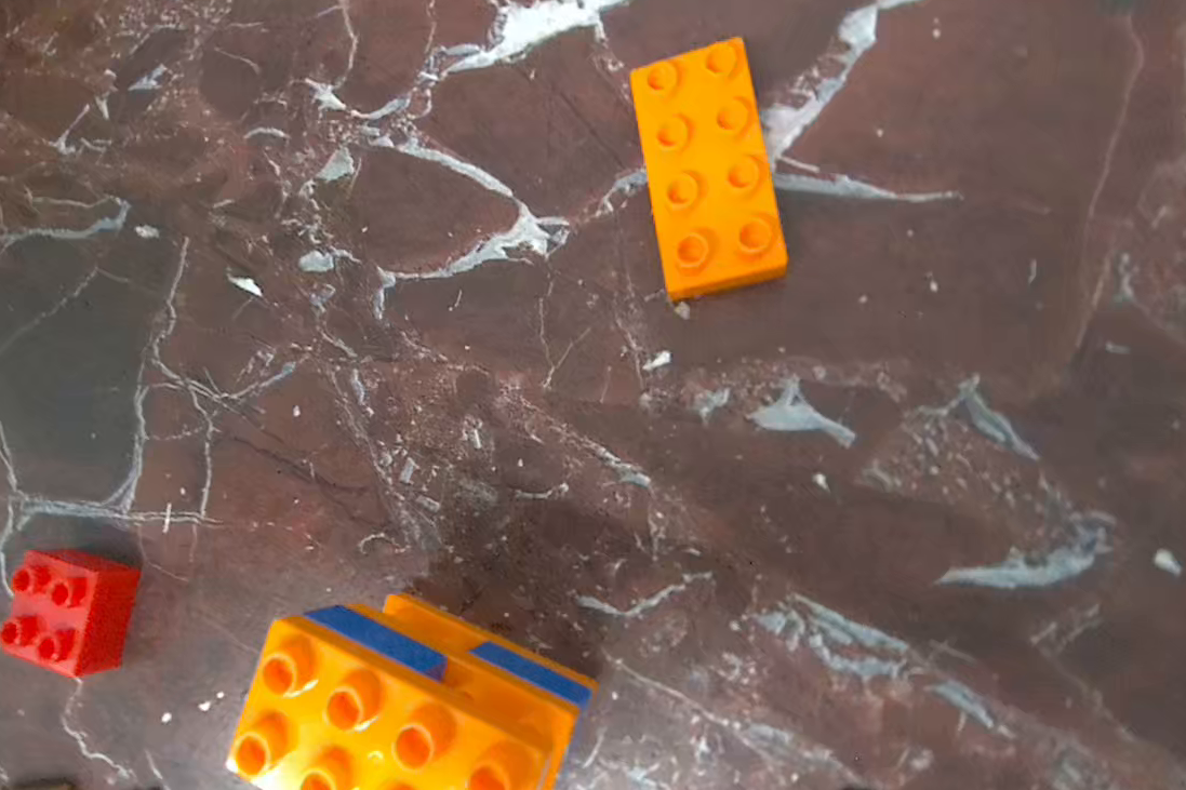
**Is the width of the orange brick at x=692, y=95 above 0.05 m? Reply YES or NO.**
NO

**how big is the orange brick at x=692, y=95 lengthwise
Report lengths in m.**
about 0.065 m

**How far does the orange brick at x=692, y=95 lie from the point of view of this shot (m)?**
about 0.206 m

